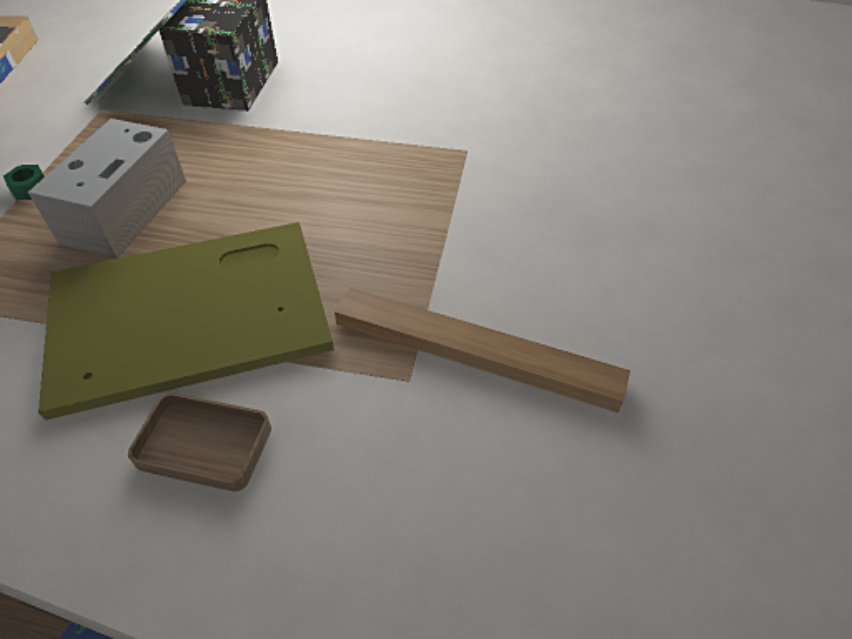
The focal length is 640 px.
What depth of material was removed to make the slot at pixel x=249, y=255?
0.004 m
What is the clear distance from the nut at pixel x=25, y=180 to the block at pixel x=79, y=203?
0.059 m
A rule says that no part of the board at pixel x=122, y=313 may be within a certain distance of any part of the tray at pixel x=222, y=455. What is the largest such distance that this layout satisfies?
0.012 m
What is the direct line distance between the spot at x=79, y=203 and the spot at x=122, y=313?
0.099 m
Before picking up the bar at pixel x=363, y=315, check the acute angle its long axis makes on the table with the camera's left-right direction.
21°
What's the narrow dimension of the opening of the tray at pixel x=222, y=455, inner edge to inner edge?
0.051 m
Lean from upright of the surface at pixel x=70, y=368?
90°
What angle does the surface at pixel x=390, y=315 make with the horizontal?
0°
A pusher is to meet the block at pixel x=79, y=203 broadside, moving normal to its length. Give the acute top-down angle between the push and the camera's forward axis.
72°
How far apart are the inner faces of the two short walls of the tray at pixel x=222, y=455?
0.078 m
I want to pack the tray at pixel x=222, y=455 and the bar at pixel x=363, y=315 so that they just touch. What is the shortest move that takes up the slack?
0.098 m
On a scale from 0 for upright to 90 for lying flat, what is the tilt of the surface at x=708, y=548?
90°
